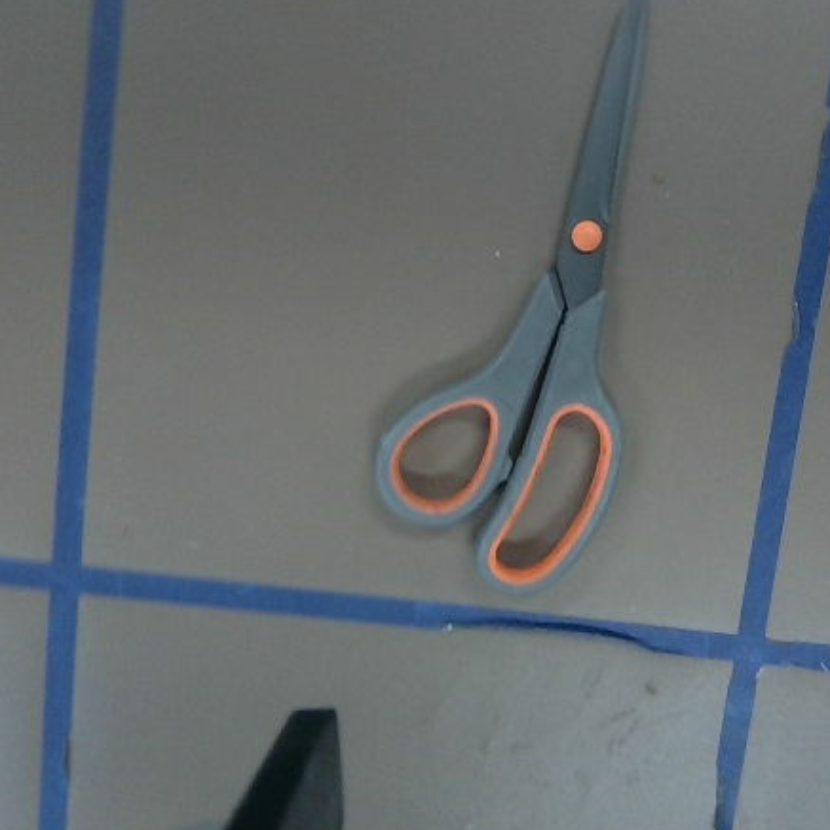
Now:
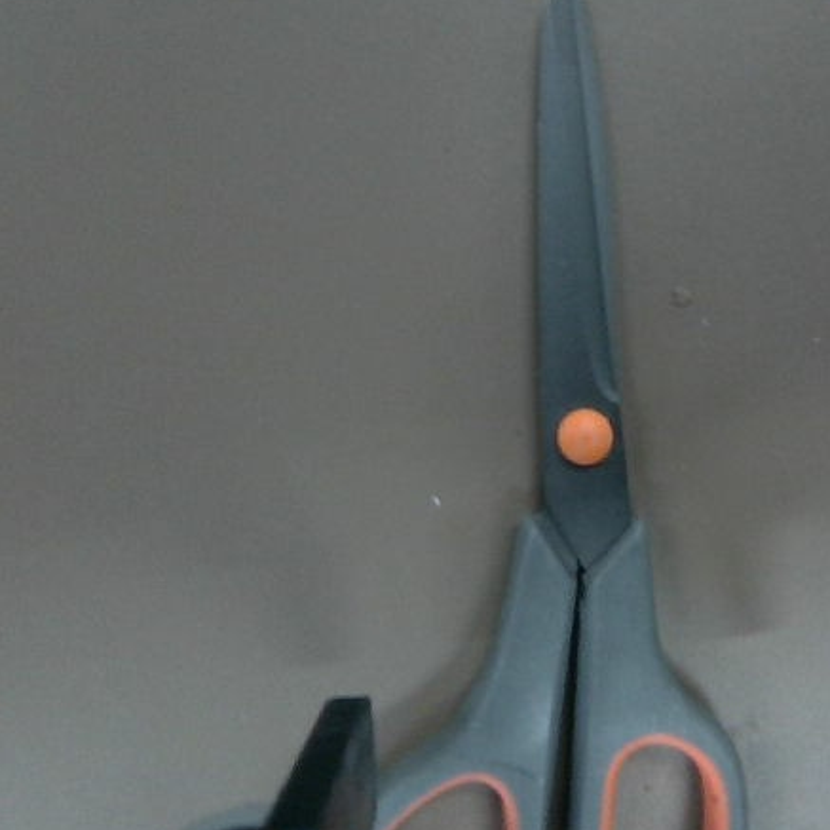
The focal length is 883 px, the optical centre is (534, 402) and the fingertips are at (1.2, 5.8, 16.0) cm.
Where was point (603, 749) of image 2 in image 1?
[553, 403]
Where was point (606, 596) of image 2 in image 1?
[576, 324]
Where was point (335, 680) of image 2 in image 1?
[415, 332]
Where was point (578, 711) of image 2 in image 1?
[545, 381]
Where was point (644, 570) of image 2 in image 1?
[600, 316]
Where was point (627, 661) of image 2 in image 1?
[578, 362]
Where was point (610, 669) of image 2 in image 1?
[568, 363]
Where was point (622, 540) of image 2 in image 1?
[591, 297]
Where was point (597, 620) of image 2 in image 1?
[568, 336]
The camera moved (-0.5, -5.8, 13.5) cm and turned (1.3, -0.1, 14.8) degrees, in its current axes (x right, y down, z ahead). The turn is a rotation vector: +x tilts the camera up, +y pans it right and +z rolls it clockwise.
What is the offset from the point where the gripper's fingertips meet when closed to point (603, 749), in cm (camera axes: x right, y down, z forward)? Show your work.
In image 1: (553, 403)
Lens distortion: small
Without the rotation = (553, 403) rotated by (-1.3, 0.1, -14.8) degrees = (557, 418)
Parallax in y = 418 - 749 = -331 px
Pixels from centre = 418 - 402 = 16 px
Depth = (focal length * move down - pixels from centre * move ahead) / parallax = (883 * (-5.8) - 16 * 13.5) / (-331) = (-5121.4 - 216) / (-331) = -5337.4 / (-331) = 16.1 cm
Right of the camera = (x - centre x) * depth / focal length = (603 - 534) * 16.1 / 883 = 1.3 cm
Down from the camera = (y - centre y) * depth / focal length = (749 - 402) * 16.1 / 883 = 6.3 cm
Offset = (right, down, depth) - fingertips = (1.3, 6.3, 16.1) - (1.2, 5.8, 16.0) = (0.1, 0.5, 0.1) cm
Between the fingers? yes
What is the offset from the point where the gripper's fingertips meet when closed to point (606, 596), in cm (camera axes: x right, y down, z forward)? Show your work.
In image 1: (576, 324)
Lens distortion: small
Without the rotation = (576, 324) rotated by (-1.3, 0.1, -14.8) degrees = (559, 336)
Parallax in y = 336 - 596 = -260 px
Pixels from centre = 336 - 402 = -66 px
Depth = (focal length * move down - pixels from centre * move ahead) / parallax = (883 * (-5.8) - (-66) * 13.5) / (-260) = (-5121.4 - (-891)) / (-260) = -4230.4 / (-260) = 16.3 cm
Right of the camera = (x - centre x) * depth / focal length = (606 - 534) * 16.3 / 883 = 1.3 cm
Down from the camera = (y - centre y) * depth / focal length = (596 - 402) * 16.3 / 883 = 3.6 cm
Offset = (right, down, depth) - fingertips = (1.3, 3.6, 16.3) - (1.2, 5.8, 16.0) = (0.1, -2.2, 0.3) cm
Between the fingers? no
